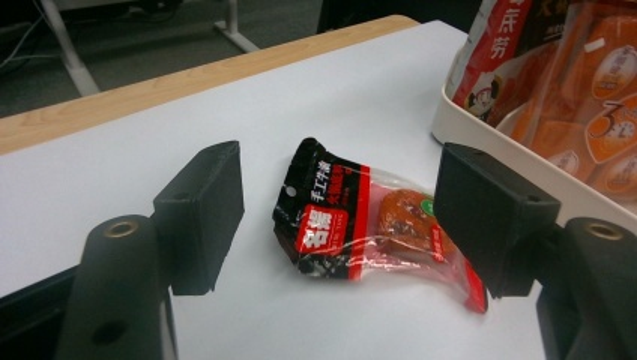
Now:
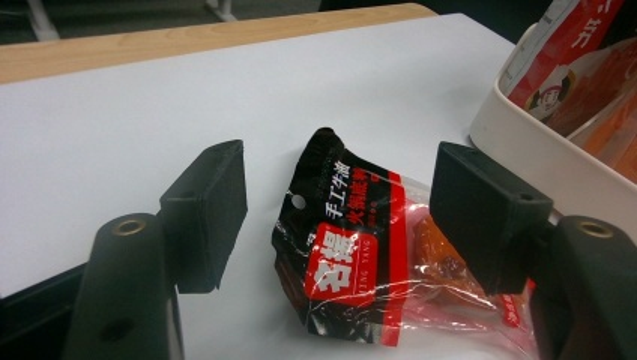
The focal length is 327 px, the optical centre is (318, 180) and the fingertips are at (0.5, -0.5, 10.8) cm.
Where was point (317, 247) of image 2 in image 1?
[305, 220]
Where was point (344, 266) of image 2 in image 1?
[324, 231]
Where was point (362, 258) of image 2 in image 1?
[336, 226]
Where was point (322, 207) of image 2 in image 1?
[308, 194]
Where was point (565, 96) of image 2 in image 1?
[497, 94]
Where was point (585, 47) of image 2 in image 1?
[502, 57]
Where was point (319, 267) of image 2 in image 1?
[306, 233]
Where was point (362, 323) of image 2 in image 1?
[335, 266]
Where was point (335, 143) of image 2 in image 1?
[318, 148]
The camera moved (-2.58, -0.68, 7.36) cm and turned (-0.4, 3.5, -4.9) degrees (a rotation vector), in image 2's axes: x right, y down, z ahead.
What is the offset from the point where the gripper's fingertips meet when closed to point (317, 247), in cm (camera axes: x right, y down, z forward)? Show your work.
In image 1: (305, 220)
Lens distortion: small
Without the rotation = (305, 220) rotated by (0.4, -3.5, 4.9) degrees = (282, 216)
Parallax in x = 282 - 317 = -35 px
Pixels from centre = 282 - 318 = -36 px
Depth = (focal length * move right - pixels from centre * move ahead) / parallax = (327 * (-2.58) - (-36) * 7.36) / (-35) = (-843.66 - (-264.96)) / (-35) = -578.7 / (-35) = 16.5 cm
Right of the camera = (x - centre x) * depth / focal length = (317 - 318) * 16.5 / 327 = -0.1 cm
Down from the camera = (y - centre y) * depth / focal length = (247 - 180) * 16.5 / 327 = 3.4 cm
From the fingertips = (right, down, depth) - fingertips = (-0.1, 3.4, 16.5) - (0.5, -0.5, 10.8) = (-0.6, 3.9, 5.7) cm
Is that point where the fingertips would close? no
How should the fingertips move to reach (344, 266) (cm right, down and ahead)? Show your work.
In image 1: (324, 231)
Lens distortion: small
Without the rotation = (324, 231) rotated by (0.4, -3.5, 4.9) degrees = (300, 228)
Parallax in x = 300 - 344 = -44 px
Pixels from centre = 300 - 318 = -18 px
Depth = (focal length * move right - pixels from centre * move ahead) / parallax = (327 * (-2.58) - (-18) * 7.36) / (-44) = (-843.66 - (-132.48)) / (-44) = -711.18 / (-44) = 16.2 cm
Right of the camera = (x - centre x) * depth / focal length = (344 - 318) * 16.2 / 327 = 1.3 cm
Down from the camera = (y - centre y) * depth / focal length = (266 - 180) * 16.2 / 327 = 4.3 cm
From the fingertips = (right, down, depth) - fingertips = (1.3, 4.3, 16.2) - (0.5, -0.5, 10.8) = (0.8, 4.8, 5.4) cm
Is that point where the fingertips would close? no
